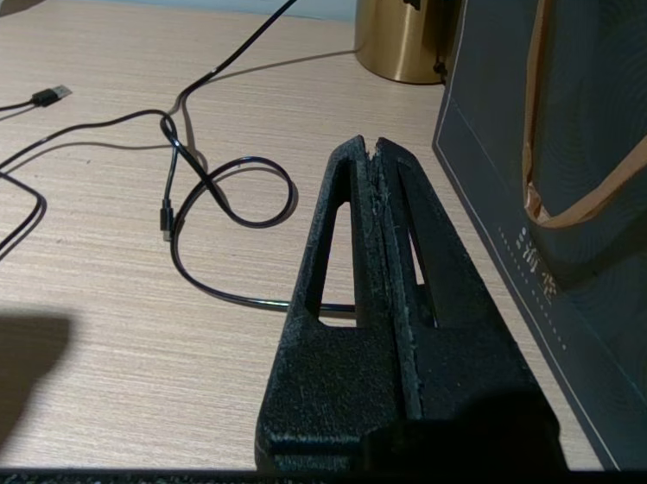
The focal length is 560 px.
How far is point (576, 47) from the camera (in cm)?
26.2
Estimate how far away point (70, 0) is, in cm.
64.6
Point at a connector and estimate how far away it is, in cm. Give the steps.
Position in the image: (167, 204)
Edge pixels: (167, 198), (167, 241)
Size in the image = 241 - 198 = 43 px
Actual size ≈ 3.2 cm
Distance from the camera = focal length × actual size / size in the image = 560 × 3.2 / 43 = 41.7 cm
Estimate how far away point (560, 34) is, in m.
0.271
